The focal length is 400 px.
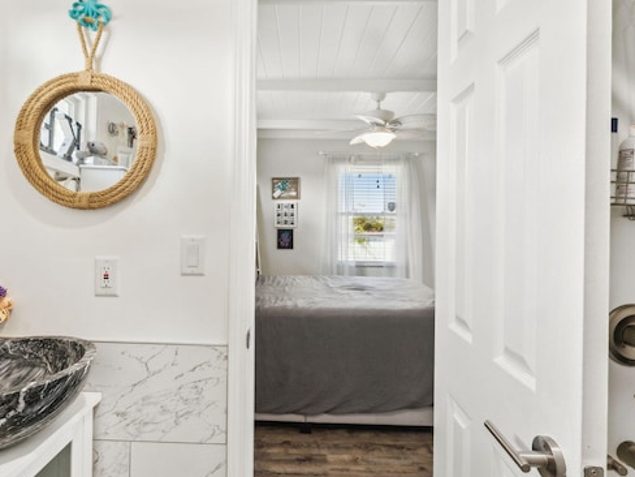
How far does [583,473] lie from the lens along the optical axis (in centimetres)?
61

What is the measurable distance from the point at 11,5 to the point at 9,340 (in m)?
1.08

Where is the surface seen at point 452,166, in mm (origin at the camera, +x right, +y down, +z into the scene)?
(380, -206, 1154)

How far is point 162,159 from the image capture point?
1.26 meters

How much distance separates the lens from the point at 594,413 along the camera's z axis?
61 centimetres

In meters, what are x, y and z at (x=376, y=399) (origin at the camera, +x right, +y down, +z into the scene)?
(0.37, 1.02, 2.59)

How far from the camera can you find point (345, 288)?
3.75 m

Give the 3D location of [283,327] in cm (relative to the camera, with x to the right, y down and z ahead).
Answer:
(-23, 58, 260)

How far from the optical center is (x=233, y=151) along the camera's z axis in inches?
49.4

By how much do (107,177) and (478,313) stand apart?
3.81ft

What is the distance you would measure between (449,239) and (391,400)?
175 cm

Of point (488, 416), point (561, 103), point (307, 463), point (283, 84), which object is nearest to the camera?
point (561, 103)

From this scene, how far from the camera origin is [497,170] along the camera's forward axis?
34.4 inches

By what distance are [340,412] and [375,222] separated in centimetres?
322

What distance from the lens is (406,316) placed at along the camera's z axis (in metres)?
2.65

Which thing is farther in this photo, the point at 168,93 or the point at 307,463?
the point at 307,463

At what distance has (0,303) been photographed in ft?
3.91

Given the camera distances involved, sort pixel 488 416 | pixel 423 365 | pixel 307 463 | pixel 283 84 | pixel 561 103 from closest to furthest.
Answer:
pixel 561 103 → pixel 488 416 → pixel 307 463 → pixel 423 365 → pixel 283 84

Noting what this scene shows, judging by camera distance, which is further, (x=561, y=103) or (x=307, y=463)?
(x=307, y=463)

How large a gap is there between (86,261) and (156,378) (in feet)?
1.47

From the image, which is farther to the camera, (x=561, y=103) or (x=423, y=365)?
(x=423, y=365)

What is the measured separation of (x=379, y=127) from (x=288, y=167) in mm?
2096

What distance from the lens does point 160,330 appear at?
4.17 feet
